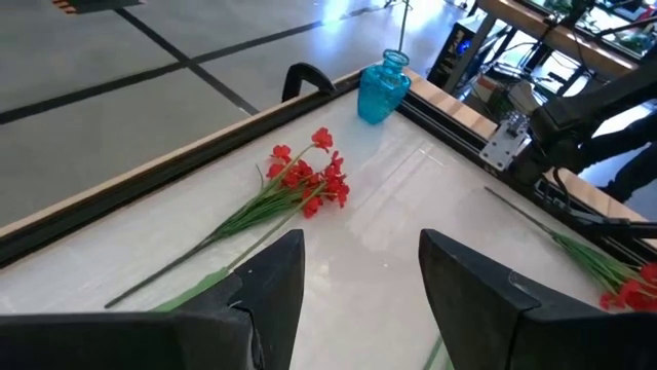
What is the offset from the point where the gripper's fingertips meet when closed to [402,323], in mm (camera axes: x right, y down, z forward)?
(72, 137, 275)

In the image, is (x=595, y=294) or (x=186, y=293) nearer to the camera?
(x=186, y=293)

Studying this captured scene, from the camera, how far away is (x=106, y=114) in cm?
157.2

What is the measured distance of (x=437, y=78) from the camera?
2.529 metres

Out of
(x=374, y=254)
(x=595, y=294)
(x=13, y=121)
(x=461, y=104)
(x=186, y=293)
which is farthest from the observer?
(x=13, y=121)

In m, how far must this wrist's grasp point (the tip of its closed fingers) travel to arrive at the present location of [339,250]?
0.324

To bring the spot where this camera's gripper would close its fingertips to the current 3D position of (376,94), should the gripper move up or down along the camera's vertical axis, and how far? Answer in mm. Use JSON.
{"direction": "up", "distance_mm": 182}

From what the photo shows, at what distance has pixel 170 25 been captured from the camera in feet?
7.285

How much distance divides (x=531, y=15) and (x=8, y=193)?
2.278 metres

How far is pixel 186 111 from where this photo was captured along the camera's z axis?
1.725 meters

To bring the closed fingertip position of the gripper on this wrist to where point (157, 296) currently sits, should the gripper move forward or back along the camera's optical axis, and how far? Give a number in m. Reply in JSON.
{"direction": "forward", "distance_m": 0.226}

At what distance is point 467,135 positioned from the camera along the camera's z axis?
666mm

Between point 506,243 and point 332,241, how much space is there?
28.3 cm

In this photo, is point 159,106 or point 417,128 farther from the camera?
point 159,106

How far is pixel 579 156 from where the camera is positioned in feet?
1.781

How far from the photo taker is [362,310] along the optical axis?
382 millimetres

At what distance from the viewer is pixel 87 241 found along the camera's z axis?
13.91 inches

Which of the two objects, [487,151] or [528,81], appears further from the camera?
[528,81]

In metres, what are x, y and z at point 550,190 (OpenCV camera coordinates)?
(0.404, 0.004, 0.608)

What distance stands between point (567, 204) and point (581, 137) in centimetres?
12.6

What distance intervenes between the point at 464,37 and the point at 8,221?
103.39 inches

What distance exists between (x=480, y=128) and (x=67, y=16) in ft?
8.084

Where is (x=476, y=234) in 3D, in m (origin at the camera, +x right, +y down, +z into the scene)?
(0.222, 0.071, 0.508)

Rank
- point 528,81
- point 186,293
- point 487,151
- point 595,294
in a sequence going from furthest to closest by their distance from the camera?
point 528,81
point 487,151
point 595,294
point 186,293

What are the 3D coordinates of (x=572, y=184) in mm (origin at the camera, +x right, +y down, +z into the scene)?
(479, -8, 656)

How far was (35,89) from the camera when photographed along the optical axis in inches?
61.22

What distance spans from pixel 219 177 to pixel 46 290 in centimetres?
21.5
